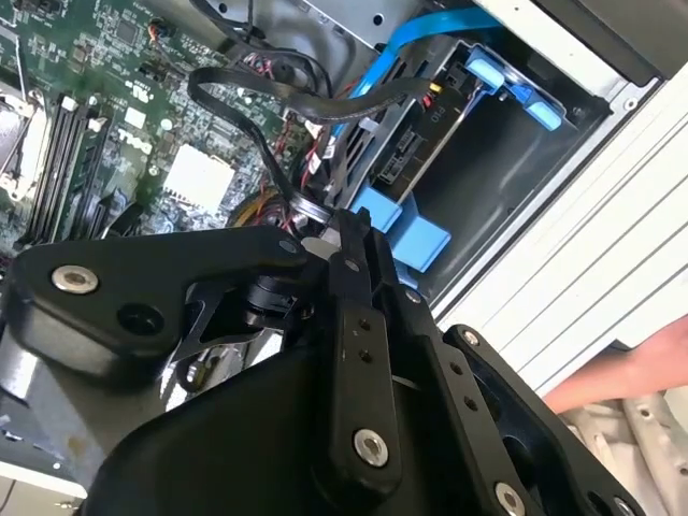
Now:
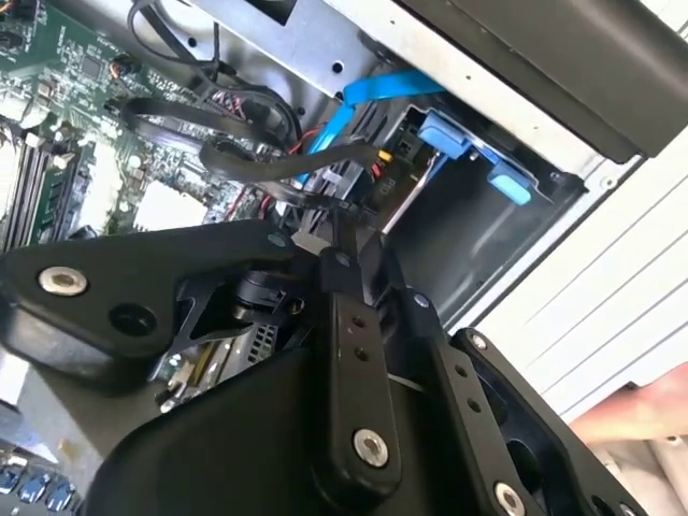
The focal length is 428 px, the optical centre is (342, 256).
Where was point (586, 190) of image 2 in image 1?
[611, 112]
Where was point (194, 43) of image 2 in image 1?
[224, 9]
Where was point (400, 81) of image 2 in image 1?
[453, 17]
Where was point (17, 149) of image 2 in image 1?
[49, 115]
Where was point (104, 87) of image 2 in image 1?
[138, 52]
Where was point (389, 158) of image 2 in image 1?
[439, 89]
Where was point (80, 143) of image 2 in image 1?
[112, 107]
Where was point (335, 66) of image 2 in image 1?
[376, 18]
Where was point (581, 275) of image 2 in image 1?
[581, 231]
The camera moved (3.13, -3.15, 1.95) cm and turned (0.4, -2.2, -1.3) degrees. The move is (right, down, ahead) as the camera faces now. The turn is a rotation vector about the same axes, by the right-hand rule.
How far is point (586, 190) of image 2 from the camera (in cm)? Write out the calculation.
Same point in image 1: (611, 112)
Lens distortion: small
Corrected for the turn = (611, 112) rotated by (-0.4, 2.2, 1.3) degrees = (637, 118)
Disparity in y = 118 - 190 = -72 px
Pixels from centre = 118 - 256 = -138 px
Depth = (focal length * move down - pixels from centre * move ahead) / disparity = (428 * (-3.15) - (-138) * 1.95) / (-72) = (-1348.2 - (-269.1)) / (-72) = -1079.1 / (-72) = 15.0 cm
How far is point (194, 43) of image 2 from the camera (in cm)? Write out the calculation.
Same point in image 1: (224, 9)
Lens distortion: small
Corrected for the turn = (224, 9) rotated by (-0.4, 2.2, 1.3) degrees = (247, 13)
Disparity in x = 247 - 194 = 53 px
Pixels from centre = 247 - 342 = -95 px
Depth = (focal length * move right - pixels from centre * move ahead) / disparity = (428 * 3.13 - (-95) * 1.95) / 53 = (1339.64 - (-185.25)) / 53 = 1524.89 / 53 = 28.8 cm
